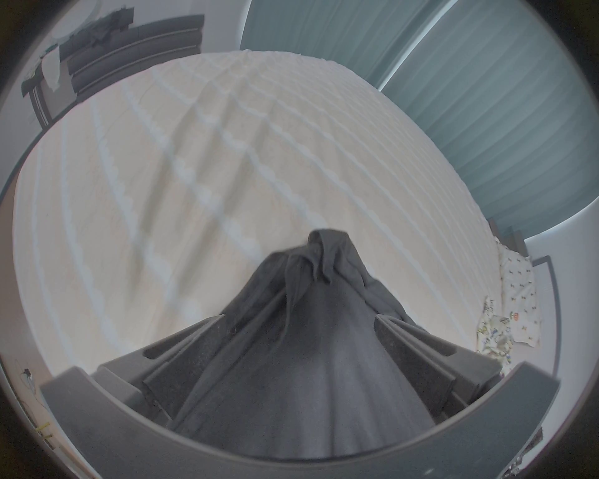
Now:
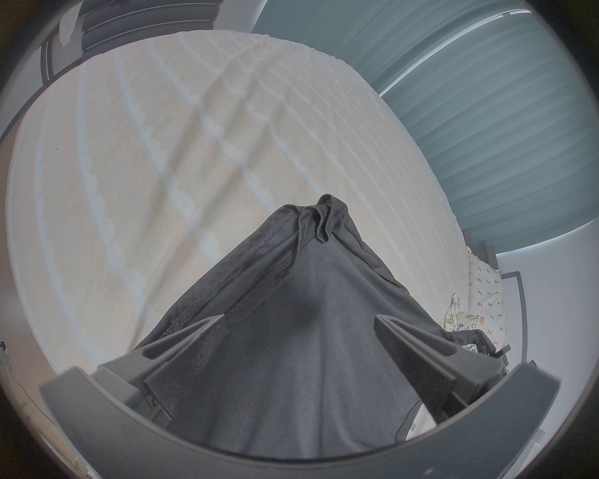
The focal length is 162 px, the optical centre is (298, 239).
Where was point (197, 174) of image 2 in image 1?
[171, 232]
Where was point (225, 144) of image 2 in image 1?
[199, 188]
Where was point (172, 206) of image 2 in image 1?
[150, 274]
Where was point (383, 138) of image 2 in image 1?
[391, 137]
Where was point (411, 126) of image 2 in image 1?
[417, 117]
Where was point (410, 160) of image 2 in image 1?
[423, 155]
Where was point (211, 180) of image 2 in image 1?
[185, 237]
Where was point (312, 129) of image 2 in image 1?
[304, 145]
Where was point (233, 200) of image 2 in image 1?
[212, 257]
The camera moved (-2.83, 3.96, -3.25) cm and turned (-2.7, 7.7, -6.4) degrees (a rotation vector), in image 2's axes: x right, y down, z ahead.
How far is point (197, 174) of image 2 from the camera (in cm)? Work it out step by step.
Match in image 1: (171, 232)
Lens distortion: too large to triangulate
Depth ≈ 13.9 cm
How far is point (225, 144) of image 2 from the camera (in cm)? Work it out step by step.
Match in image 1: (199, 188)
Lens distortion: too large to triangulate
Depth ≈ 16.1 cm
